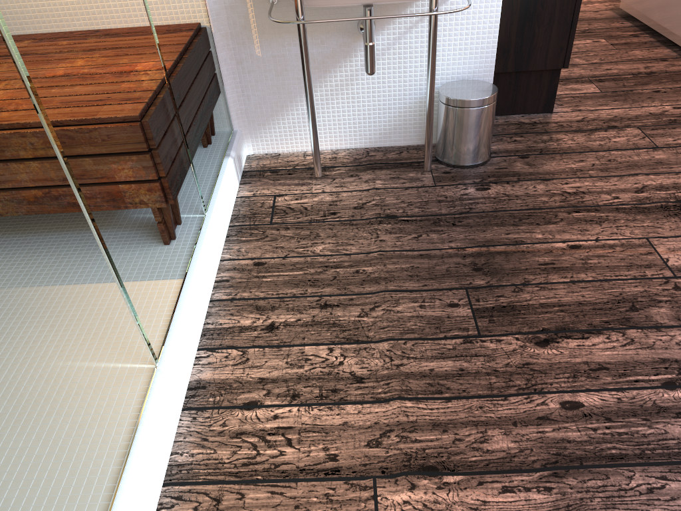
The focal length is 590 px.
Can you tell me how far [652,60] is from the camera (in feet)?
10.3

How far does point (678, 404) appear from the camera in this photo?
1.35 m

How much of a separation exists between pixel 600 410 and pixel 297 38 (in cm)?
166

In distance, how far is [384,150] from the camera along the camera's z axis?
2.48 metres

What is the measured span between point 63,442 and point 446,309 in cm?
104

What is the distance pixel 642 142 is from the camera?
7.84 feet

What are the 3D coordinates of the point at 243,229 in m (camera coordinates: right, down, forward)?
(-0.34, -0.17, 2.05)

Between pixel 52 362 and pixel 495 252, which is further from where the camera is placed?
pixel 495 252

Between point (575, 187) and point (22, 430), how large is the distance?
1.93m

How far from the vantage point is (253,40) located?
221 centimetres

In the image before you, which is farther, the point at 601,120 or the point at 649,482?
the point at 601,120

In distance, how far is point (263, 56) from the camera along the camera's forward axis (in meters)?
2.26

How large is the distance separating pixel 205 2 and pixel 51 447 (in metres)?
1.72

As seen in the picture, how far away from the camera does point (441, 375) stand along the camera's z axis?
57.5 inches

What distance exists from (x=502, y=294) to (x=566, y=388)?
1.19ft

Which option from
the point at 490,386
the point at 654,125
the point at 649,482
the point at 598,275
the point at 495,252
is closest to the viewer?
the point at 649,482

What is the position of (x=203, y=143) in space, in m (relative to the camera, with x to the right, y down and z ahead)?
(-0.44, -0.44, 1.90)

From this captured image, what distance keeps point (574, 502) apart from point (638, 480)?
0.49 feet

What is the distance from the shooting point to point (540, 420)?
52.7 inches

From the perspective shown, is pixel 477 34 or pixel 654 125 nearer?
pixel 477 34

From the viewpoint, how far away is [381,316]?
164 cm

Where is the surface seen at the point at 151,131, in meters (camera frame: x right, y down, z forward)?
(-0.46, -0.36, 1.42)

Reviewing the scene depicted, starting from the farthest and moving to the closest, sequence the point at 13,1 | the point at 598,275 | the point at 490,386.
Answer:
1. the point at 598,275
2. the point at 490,386
3. the point at 13,1
